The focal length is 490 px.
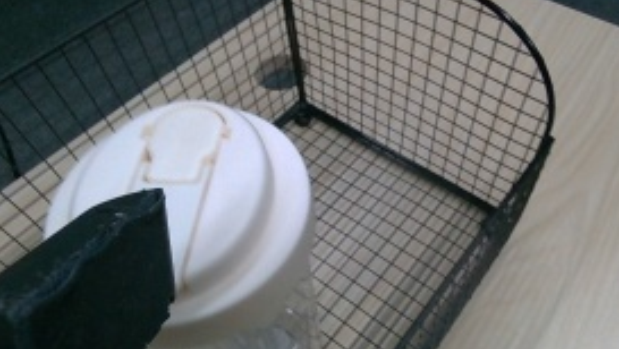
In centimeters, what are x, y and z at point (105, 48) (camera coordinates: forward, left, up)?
(154.0, 60.0, 37.5)

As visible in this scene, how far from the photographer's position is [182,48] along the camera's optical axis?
4.860 ft

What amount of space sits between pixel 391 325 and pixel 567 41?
33.0 centimetres

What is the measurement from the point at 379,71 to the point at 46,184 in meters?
0.293

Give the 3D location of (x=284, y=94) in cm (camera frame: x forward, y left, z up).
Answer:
(44.9, 2.1, 7.2)

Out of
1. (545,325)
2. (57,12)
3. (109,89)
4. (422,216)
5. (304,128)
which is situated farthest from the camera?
(57,12)

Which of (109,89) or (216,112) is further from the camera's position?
(109,89)

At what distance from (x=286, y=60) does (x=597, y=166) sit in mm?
290

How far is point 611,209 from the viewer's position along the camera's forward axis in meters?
0.342

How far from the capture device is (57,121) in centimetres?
138.2

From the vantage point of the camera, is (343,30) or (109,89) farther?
(109,89)

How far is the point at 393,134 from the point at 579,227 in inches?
6.35

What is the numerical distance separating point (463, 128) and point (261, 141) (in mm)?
282

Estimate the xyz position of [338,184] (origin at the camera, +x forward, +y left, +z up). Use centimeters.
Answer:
(38.4, -2.4, -0.8)

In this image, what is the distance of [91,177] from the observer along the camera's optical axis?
6.41 inches

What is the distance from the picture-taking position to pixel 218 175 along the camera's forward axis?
0.157 metres

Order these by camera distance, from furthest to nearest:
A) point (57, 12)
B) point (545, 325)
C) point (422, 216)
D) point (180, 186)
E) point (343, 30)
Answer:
point (57, 12) > point (343, 30) > point (422, 216) > point (545, 325) > point (180, 186)

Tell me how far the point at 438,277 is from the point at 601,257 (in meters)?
0.117

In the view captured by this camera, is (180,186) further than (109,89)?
No

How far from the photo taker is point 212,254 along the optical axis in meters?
0.143

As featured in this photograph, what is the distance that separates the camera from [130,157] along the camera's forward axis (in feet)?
0.542

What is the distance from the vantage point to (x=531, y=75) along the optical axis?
42.8cm

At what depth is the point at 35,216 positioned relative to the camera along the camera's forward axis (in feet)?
1.305
